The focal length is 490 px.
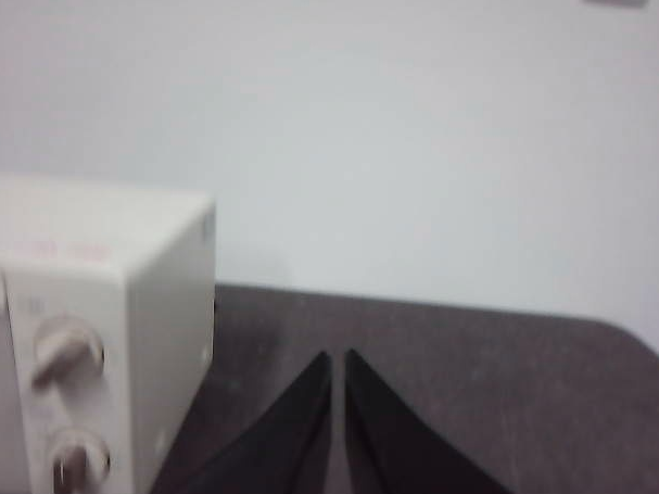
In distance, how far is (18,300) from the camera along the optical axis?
26.3 centimetres

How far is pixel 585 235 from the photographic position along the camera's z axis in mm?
718

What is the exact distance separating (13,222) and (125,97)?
0.411 m

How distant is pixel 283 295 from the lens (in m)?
0.746

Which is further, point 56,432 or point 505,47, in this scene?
point 505,47

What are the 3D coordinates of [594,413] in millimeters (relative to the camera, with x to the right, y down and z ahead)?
(288, 181, 532)

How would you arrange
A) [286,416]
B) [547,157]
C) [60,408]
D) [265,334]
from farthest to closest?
[547,157], [265,334], [60,408], [286,416]

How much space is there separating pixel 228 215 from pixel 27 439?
18.32 inches

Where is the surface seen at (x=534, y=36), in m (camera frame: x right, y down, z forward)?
(0.268, -0.276, 0.641)

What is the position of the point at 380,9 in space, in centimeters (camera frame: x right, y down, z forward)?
(6.6, -30.8, 63.6)

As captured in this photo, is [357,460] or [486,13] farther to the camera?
[486,13]

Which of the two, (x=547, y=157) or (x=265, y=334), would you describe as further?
(x=547, y=157)

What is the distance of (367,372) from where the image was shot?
107 mm

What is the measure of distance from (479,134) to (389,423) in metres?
0.655

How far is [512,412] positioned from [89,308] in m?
0.436

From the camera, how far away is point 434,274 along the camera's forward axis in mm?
746

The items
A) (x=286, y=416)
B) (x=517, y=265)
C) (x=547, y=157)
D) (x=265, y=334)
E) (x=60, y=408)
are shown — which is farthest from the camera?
(x=517, y=265)

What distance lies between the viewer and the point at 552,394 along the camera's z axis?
21.95 inches

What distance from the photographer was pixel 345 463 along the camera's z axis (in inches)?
16.62

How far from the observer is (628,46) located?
0.641m

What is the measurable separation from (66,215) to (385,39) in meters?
0.469

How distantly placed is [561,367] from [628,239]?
9.42 inches

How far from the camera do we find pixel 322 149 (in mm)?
692
